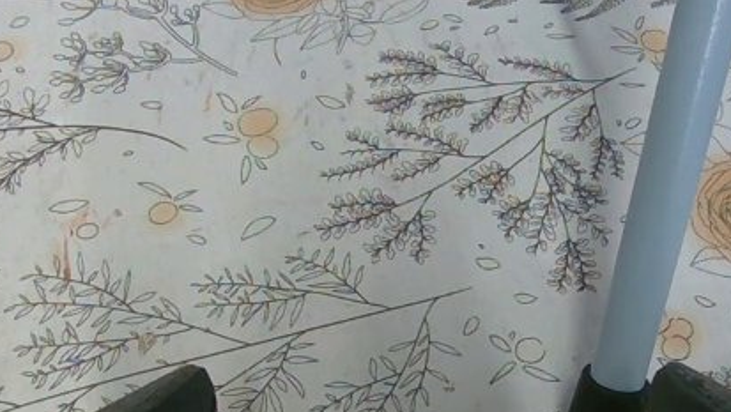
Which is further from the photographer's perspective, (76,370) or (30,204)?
(30,204)

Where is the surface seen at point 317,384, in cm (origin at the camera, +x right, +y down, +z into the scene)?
(-1.3, 4.8, 20.5)

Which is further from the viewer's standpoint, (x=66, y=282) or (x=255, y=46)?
(x=255, y=46)

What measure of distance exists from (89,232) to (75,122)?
4.2 centimetres

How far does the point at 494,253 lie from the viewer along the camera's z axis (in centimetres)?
22.3

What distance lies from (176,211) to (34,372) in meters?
0.060

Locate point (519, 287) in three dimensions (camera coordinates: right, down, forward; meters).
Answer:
(0.045, 0.024, 0.217)

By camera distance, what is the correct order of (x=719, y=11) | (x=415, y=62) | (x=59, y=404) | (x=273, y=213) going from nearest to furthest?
(x=719, y=11)
(x=59, y=404)
(x=273, y=213)
(x=415, y=62)

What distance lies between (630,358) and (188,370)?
0.098 metres

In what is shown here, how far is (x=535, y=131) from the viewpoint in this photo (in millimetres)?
246

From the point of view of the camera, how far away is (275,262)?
8.89 inches

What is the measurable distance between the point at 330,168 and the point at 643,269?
0.109 m

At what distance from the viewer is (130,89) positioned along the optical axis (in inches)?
10.35

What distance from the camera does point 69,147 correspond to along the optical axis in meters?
0.251

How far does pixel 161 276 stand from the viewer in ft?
0.740

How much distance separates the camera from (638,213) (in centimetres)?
16.3

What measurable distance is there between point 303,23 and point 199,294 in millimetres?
106

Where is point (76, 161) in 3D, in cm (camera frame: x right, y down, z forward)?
(-8.9, -1.3, 24.8)

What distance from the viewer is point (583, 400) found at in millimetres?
179

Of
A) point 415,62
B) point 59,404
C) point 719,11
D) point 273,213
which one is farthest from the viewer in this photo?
point 415,62

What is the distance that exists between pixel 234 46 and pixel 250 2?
2.1 centimetres

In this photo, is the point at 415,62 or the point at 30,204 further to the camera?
the point at 415,62

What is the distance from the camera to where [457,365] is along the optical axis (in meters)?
0.206
